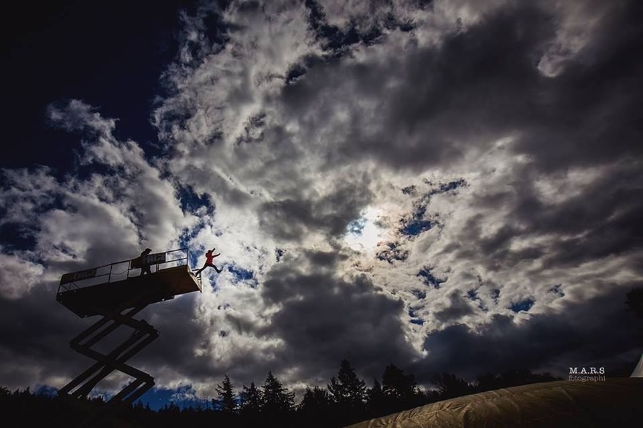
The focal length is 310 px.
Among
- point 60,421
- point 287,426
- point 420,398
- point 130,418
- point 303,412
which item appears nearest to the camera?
point 60,421

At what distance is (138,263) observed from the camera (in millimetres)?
13617

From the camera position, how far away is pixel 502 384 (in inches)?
2217

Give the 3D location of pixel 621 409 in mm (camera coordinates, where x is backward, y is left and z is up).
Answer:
(-4938, -4795, -3129)

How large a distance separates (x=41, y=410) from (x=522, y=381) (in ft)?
202

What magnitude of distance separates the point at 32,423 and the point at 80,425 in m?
3.71

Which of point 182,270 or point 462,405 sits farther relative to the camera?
point 182,270

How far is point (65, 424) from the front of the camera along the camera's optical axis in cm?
1211

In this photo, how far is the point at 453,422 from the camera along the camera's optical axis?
568 cm

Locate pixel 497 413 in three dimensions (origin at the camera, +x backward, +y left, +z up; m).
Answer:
(-5.48, -3.13, -3.54)

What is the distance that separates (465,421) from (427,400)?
58.2m

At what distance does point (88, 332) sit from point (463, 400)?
1377cm

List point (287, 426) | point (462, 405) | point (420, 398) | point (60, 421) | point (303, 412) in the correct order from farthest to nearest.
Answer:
point (420, 398) → point (303, 412) → point (287, 426) → point (60, 421) → point (462, 405)

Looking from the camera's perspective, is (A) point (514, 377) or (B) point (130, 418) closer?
(B) point (130, 418)

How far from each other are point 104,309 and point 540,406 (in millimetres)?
15718

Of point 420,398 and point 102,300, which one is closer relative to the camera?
point 102,300

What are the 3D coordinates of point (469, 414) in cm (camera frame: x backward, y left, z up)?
(-567, -271, -368)

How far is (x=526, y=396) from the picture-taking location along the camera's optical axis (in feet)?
18.4

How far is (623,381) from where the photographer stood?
5.49m

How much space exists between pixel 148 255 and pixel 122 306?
2.30m

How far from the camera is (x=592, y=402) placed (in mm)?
5148

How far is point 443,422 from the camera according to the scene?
581cm

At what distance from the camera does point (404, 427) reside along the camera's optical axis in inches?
242
